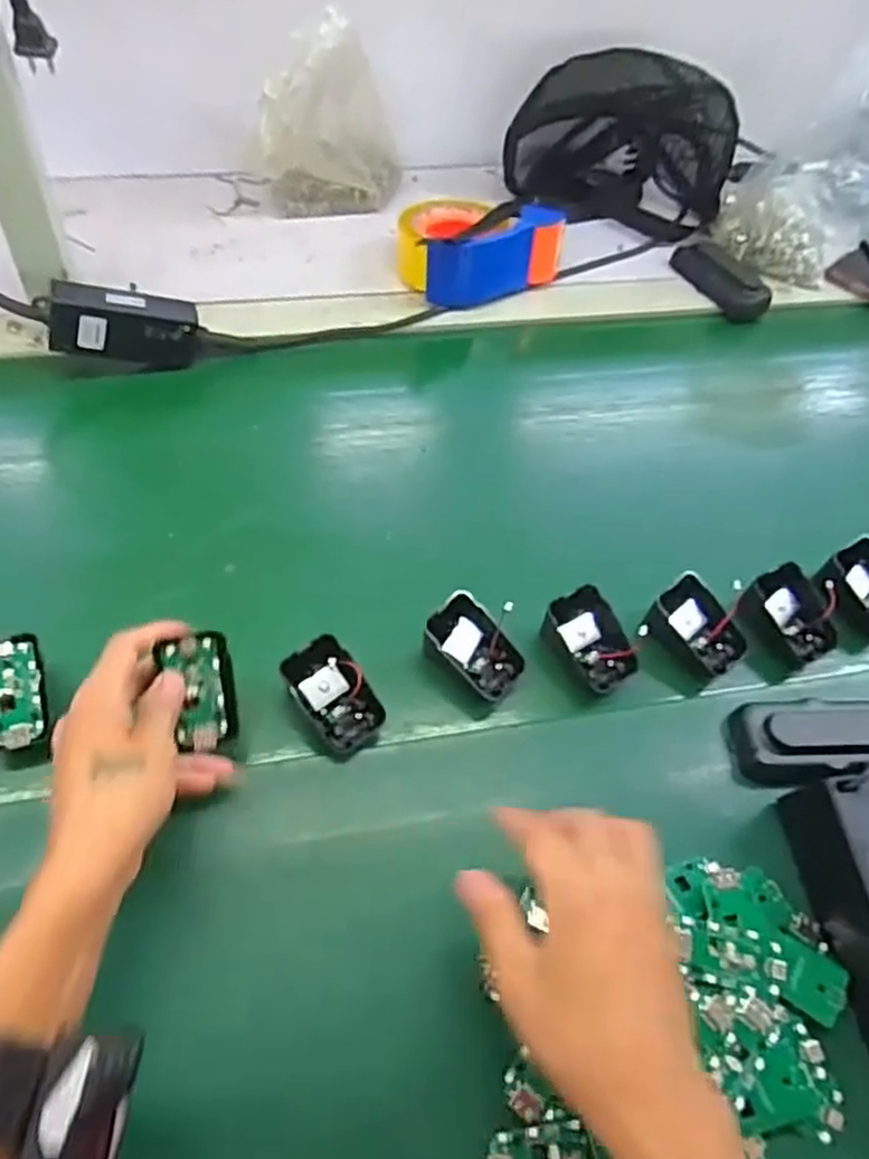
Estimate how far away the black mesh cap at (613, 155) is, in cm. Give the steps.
Opposite edges: (503, 145), (737, 145)
Physical size ~ 25.1 cm
Size in pixels = 737 - 503 = 234 px
Focal length ~ 770 px
Distance from the camera = focal length * physical size / size in pixels = 770 * 25.1 / 234 = 82.6 cm
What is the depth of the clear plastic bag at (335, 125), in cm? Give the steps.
Opposite edges: (328, 6), (328, 216)
Physical size ~ 20.7 cm
Size in pixels = 216 - 6 = 210 px
Distance from the camera = focal length * physical size / size in pixels = 770 * 20.7 / 210 = 75.9 cm
